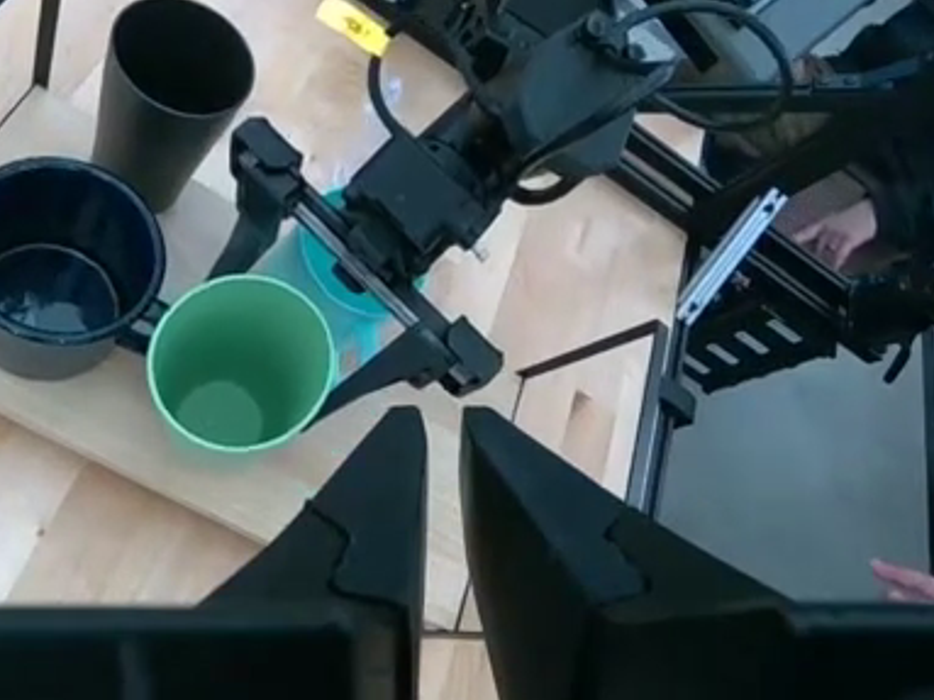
Query: Am I, at my fingertips, closer than 50 cm to the empty green cup at (237, 362)?
Result: yes
